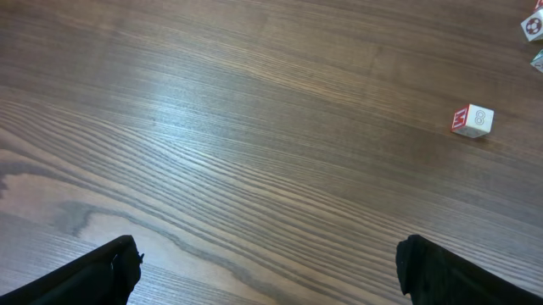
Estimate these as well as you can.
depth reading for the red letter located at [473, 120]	13.1 in
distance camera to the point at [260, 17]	15.7 in
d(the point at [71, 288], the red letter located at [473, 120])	15.9 in
